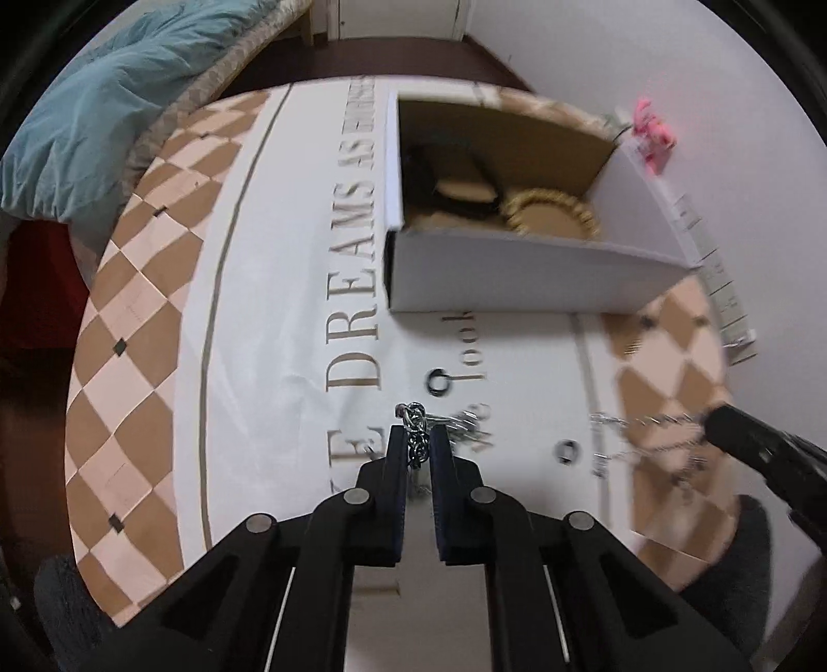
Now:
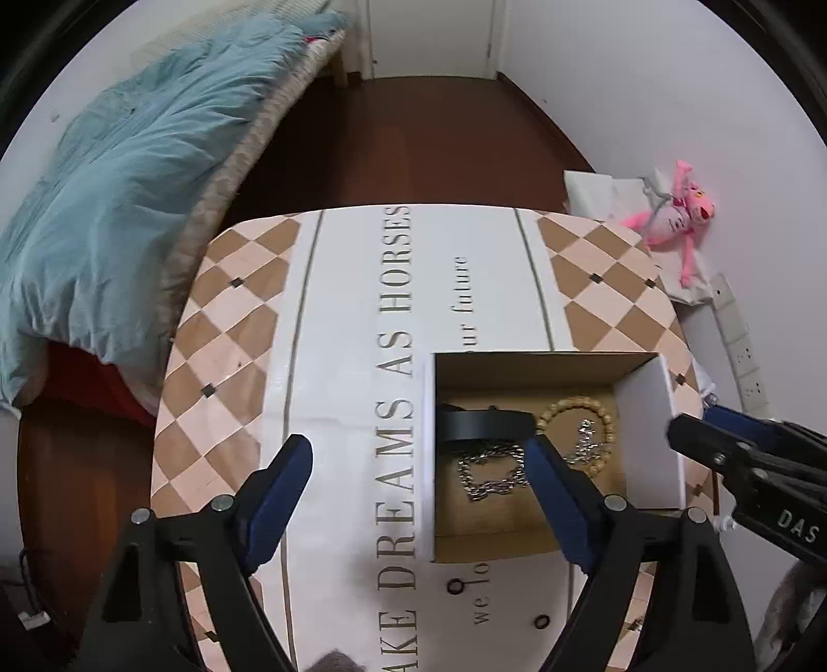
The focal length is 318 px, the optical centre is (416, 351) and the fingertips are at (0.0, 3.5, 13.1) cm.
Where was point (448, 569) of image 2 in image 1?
[425, 355]
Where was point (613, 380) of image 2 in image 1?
[584, 189]
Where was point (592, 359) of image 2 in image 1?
[557, 139]
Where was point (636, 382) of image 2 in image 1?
[606, 178]
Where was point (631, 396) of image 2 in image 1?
[604, 194]
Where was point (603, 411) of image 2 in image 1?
[579, 208]
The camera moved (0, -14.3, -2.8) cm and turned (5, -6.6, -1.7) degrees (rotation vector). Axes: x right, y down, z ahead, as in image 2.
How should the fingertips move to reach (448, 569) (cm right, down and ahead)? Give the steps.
Same point in image 1: (425, 355)
Lens distortion: too large to triangulate
Estimated depth ≈ 19.4 cm
Right of the camera ≈ 2.4 cm
Down from the camera ≈ 16.1 cm
From the fingertips = (right, down, depth) - fingertips = (2.4, 16.1, 19.4) - (0.0, 3.5, 13.1) = (2.4, 12.6, 6.3) cm
If I closed now, would that point be between the fingertips? no
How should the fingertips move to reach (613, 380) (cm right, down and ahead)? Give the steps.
Same point in image 1: (584, 189)
Lens distortion: too large to triangulate
Estimated depth ≈ 23.5 cm
Right of the camera ≈ 17.0 cm
Down from the camera ≈ 2.5 cm
From the fingertips = (right, down, depth) - fingertips = (17.0, 2.5, 23.5) - (0.0, 3.5, 13.1) = (17.0, -1.0, 10.4) cm
If I closed now, would that point be between the fingertips? no
